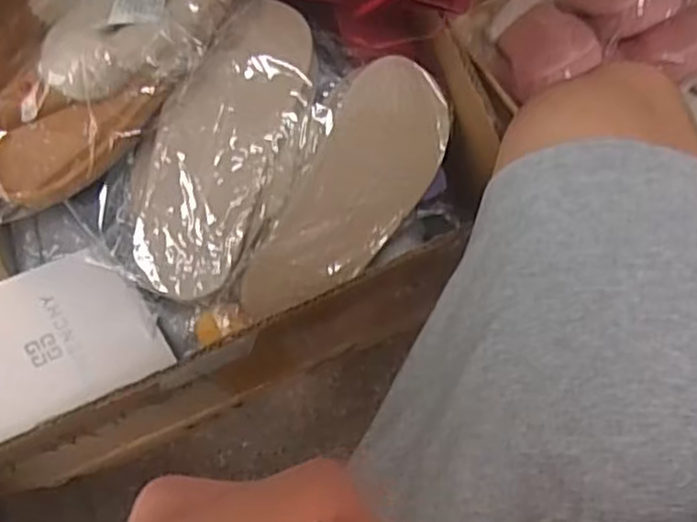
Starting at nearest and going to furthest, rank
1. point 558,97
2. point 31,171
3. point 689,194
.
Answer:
point 689,194
point 558,97
point 31,171

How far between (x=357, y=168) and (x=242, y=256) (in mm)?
122

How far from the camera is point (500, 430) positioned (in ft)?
1.229

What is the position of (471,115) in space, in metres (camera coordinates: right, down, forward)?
(0.100, -0.117, 0.589)

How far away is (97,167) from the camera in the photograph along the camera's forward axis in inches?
22.16

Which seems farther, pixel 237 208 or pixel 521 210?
pixel 237 208

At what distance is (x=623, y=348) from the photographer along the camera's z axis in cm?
34.7

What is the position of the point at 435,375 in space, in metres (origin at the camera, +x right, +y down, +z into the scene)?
(0.055, 0.073, 0.463)

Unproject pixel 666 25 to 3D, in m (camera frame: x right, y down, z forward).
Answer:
(0.371, -0.276, 0.851)

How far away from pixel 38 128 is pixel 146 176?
8.6 centimetres

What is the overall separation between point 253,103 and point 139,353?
9.97 inches

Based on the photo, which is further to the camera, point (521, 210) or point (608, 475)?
point (521, 210)

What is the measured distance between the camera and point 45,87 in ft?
1.713

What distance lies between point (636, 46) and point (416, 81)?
39.2cm

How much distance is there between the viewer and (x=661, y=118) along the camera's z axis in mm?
402

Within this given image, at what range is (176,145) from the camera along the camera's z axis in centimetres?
58.1

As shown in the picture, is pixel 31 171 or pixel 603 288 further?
pixel 31 171

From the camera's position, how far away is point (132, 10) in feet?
1.747

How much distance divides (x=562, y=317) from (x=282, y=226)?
29.6cm

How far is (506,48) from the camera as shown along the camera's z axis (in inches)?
34.56

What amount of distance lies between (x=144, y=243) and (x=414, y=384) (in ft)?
0.818

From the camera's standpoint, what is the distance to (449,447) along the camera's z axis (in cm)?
41.0

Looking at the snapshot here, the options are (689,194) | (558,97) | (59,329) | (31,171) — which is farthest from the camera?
(59,329)
